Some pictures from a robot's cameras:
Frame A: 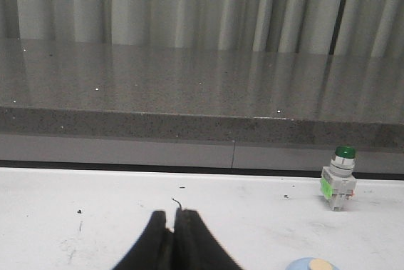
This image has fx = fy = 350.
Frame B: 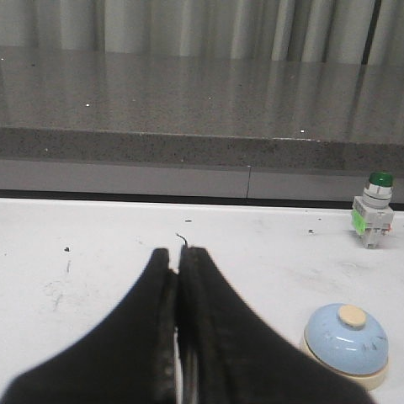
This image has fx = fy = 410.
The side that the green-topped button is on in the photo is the right.
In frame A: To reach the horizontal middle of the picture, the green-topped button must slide left.
